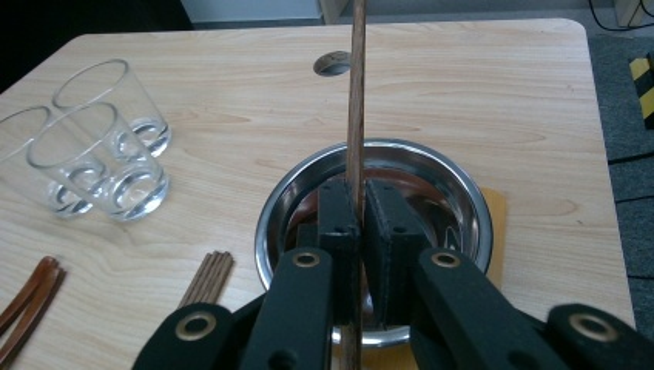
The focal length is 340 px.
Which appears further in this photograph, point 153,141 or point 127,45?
point 127,45

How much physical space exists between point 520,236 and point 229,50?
42.3cm

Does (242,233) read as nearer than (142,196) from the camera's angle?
Yes

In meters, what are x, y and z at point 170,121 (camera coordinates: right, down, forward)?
(-0.182, -0.074, 0.390)

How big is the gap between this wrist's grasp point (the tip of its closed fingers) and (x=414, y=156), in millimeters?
123

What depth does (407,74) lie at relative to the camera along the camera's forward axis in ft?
1.143

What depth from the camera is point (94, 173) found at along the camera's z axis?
0.843ft

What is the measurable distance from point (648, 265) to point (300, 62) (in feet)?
2.893

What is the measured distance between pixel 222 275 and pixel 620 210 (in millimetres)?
991

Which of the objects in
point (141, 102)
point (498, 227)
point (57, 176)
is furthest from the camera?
point (141, 102)

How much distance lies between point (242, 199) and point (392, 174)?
134 millimetres

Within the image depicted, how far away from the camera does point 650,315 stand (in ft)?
2.250

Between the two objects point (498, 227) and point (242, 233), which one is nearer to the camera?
point (498, 227)

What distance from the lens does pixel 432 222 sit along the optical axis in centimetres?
21.9

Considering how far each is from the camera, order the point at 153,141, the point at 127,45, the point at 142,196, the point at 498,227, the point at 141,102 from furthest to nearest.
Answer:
the point at 127,45, the point at 153,141, the point at 141,102, the point at 142,196, the point at 498,227

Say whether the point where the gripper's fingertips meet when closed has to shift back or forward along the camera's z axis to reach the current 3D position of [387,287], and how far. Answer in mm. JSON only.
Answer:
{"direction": "back", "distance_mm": 39}

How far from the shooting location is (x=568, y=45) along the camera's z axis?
1.060 ft

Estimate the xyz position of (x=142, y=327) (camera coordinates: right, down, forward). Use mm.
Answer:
(-132, 104, 241)

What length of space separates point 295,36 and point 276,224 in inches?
12.77

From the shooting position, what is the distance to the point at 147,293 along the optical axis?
10.10 inches

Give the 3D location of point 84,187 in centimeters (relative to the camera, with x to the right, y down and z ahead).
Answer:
(-19.1, 0.2, 26.3)

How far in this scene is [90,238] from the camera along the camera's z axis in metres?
0.304

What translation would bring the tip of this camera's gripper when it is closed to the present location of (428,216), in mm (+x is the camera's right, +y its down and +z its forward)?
(59, 15, 111)

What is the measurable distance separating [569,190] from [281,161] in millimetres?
229

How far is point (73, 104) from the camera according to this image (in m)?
0.316

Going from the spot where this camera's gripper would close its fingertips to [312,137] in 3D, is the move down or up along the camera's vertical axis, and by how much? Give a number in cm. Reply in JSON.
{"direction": "up", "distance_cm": 5.1}

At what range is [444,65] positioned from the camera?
1.133 ft
